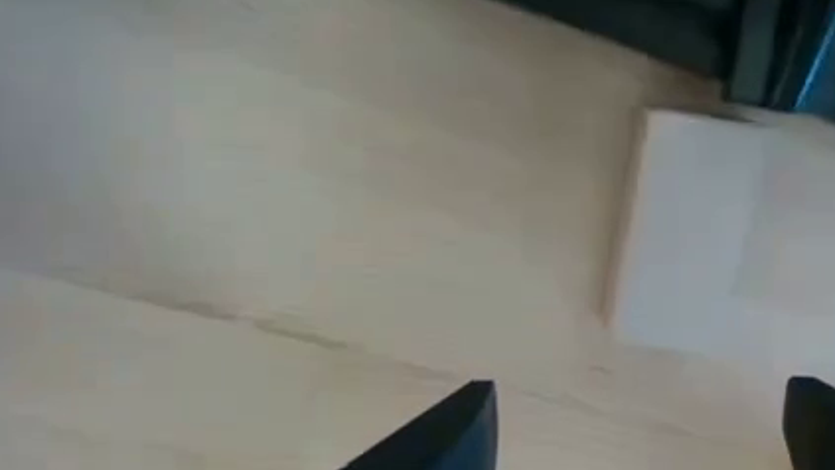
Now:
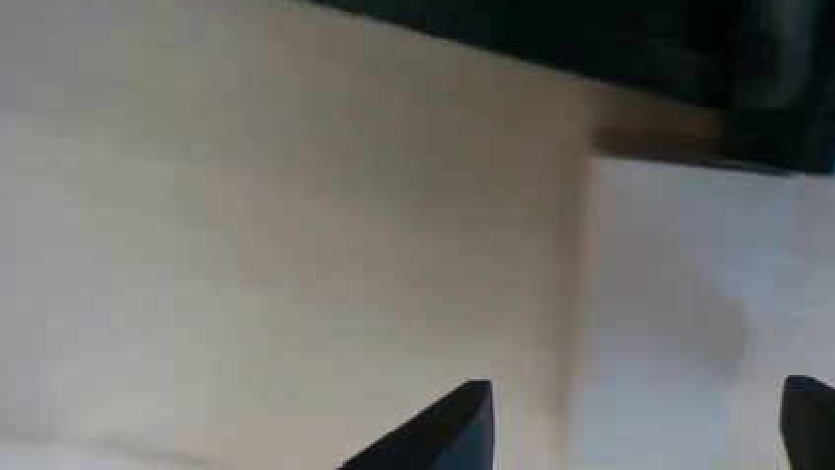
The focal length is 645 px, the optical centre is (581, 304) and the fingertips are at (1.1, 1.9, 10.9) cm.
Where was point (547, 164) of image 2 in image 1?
[606, 113]
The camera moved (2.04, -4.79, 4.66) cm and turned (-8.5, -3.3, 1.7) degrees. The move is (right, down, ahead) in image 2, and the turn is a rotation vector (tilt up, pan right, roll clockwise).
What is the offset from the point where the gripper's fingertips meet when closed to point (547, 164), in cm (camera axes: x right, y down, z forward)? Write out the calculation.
In image 1: (606, 113)
Lens distortion: small
With the camera's turn undone = (606, 113) rotated by (8.5, 3.3, -1.7) degrees = (638, 1)
Parallax in y = 1 - 164 = -163 px
Pixels from centre = 1 - 304 = -303 px
Depth = (focal length · move down - pixels from centre · move ahead) / parallax = (645 · (-4.79) - (-303) · 4.66) / (-163) = (-3089.55 - (-1411.98)) / (-163) = -1677.57 / (-163) = 10.3 cm
Right of the camera = (x - centre x) · depth / focal length = (547 - 581) · 10.3 / 645 = -0.5 cm
Down from the camera = (y - centre y) · depth / focal length = (164 - 304) · 10.3 / 645 = -2.2 cm
From the fingertips = (right, down, depth) - fingertips = (-0.5, -2.2, 10.3) - (1.1, 1.9, 10.9) = (-1.6, -4.1, -0.6) cm
Is that point where the fingertips would close? no
